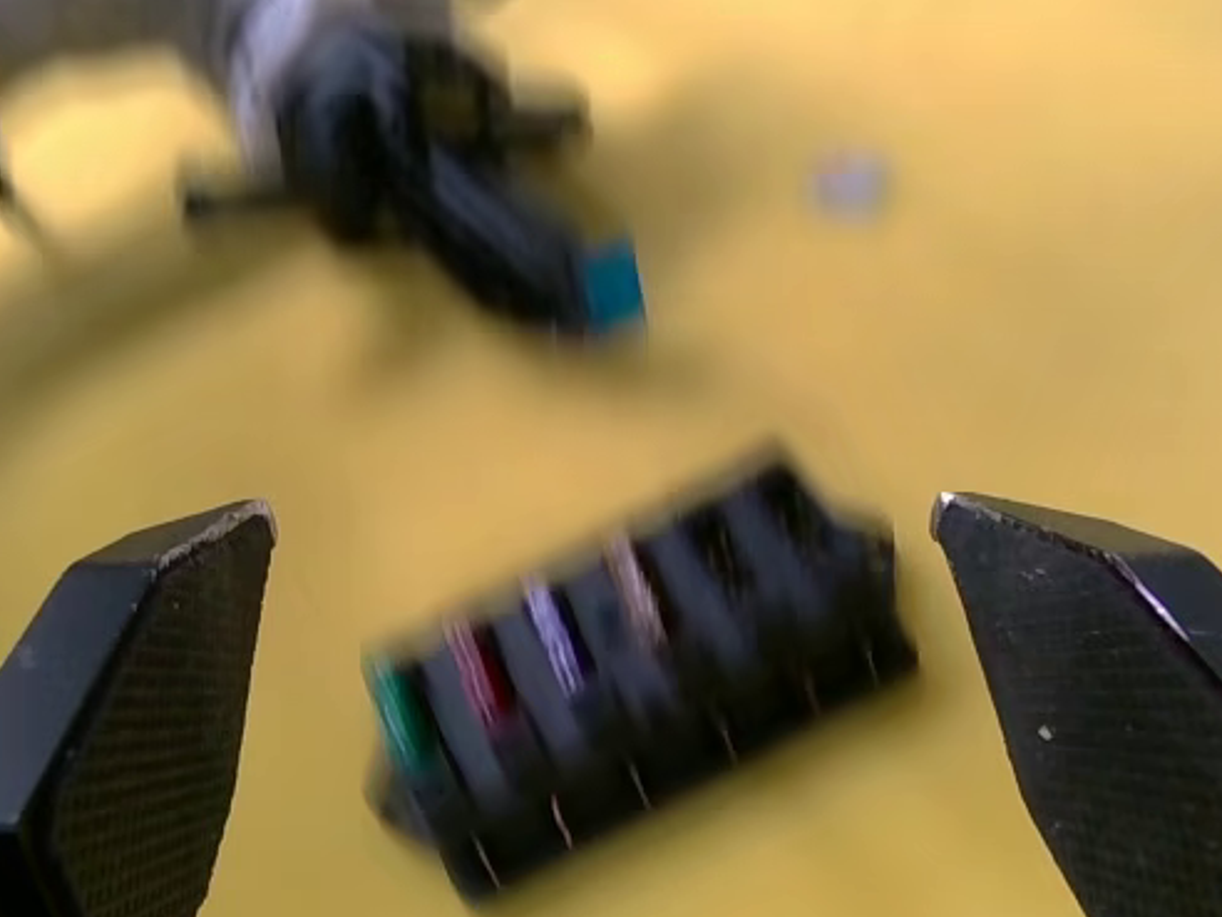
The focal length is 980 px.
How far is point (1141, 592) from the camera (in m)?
0.072
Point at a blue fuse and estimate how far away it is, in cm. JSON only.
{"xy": [614, 301], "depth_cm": 22.6}
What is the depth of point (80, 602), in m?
0.072
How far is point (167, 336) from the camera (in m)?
0.289
